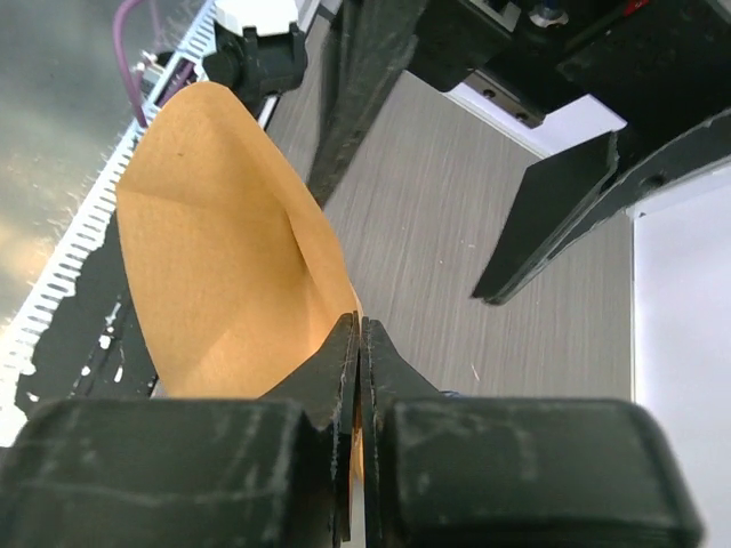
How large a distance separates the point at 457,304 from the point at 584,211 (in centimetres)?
45.7

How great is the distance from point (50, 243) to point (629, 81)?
1.551 feet

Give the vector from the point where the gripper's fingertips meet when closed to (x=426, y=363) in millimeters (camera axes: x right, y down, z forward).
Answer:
(79, 98, 425)

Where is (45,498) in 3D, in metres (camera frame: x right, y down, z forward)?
(-0.022, 0.015, 0.030)

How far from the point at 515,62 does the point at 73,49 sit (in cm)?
50.1

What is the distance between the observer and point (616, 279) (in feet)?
2.659

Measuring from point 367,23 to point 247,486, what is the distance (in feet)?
0.465

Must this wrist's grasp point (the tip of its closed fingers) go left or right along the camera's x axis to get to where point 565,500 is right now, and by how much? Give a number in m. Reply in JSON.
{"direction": "right", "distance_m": 0.016}

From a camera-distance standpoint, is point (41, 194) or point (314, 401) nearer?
point (314, 401)

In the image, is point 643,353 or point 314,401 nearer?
point 314,401

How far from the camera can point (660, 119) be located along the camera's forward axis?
0.511ft

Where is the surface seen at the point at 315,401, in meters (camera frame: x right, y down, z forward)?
(-0.009, 0.022, 0.079)

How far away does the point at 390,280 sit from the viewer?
0.584 metres

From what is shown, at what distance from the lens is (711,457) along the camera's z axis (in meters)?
0.637

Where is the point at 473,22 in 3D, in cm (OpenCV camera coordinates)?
(3.9, -9.2, 16.2)

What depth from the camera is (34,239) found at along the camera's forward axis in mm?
413

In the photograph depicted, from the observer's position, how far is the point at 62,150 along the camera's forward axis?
44.5 cm

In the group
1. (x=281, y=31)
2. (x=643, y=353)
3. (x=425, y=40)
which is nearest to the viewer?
(x=425, y=40)

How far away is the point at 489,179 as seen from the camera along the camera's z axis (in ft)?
2.379

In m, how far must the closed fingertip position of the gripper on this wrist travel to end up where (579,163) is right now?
0.115

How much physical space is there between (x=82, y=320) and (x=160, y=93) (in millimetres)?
271

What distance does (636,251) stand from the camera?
876 mm

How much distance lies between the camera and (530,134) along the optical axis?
31.89 inches

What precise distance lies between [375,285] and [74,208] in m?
0.337

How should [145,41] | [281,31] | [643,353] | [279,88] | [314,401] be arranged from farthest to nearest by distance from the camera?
[643,353] > [145,41] > [279,88] > [281,31] > [314,401]

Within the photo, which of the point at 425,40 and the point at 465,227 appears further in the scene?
the point at 465,227

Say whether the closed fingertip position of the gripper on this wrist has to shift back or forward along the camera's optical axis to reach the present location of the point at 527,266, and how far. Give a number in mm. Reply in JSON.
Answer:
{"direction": "forward", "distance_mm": 39}
